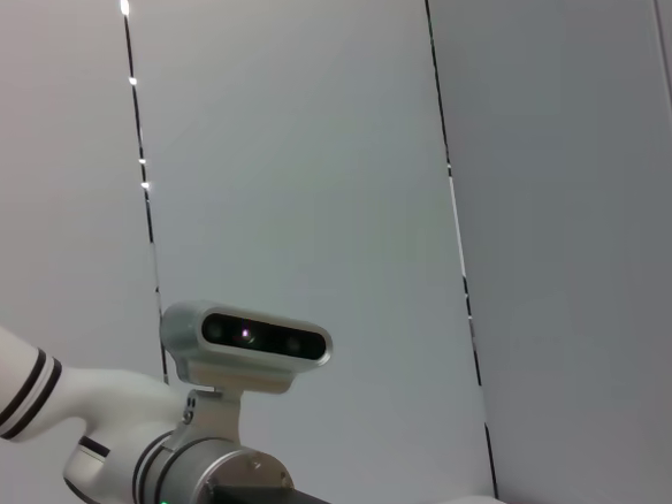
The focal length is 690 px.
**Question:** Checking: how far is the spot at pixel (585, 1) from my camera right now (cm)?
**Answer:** 64.8 cm

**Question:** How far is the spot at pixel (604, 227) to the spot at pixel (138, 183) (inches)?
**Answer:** 20.0 in

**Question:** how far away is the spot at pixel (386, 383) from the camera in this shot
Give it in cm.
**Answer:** 89.2 cm

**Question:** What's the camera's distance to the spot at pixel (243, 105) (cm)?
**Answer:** 85.0 cm

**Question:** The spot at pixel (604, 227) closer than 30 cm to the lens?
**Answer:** No

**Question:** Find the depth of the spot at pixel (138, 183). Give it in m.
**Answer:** 0.809 m

